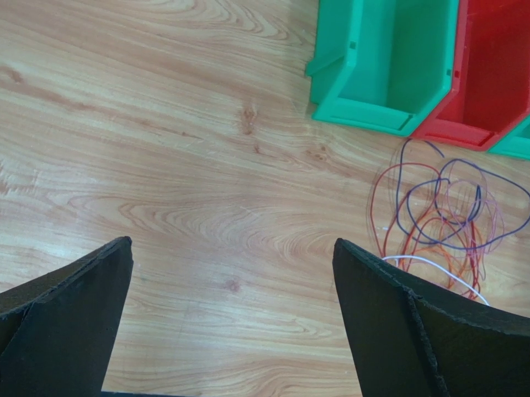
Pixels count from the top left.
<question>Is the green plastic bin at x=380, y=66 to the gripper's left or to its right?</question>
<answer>My answer: right.</answer>
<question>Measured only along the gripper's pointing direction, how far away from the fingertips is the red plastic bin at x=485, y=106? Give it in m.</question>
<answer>Approx. 0.29 metres.</answer>
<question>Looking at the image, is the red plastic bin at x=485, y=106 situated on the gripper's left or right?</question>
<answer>Hmm, right.</answer>
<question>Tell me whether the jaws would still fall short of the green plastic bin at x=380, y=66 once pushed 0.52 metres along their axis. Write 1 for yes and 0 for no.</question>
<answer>0</answer>
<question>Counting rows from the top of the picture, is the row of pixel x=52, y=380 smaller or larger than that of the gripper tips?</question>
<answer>The row number is larger for pixel x=52, y=380.</answer>
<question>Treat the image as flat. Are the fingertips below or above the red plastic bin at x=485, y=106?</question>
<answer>In the image, the fingertips are below the red plastic bin at x=485, y=106.</answer>
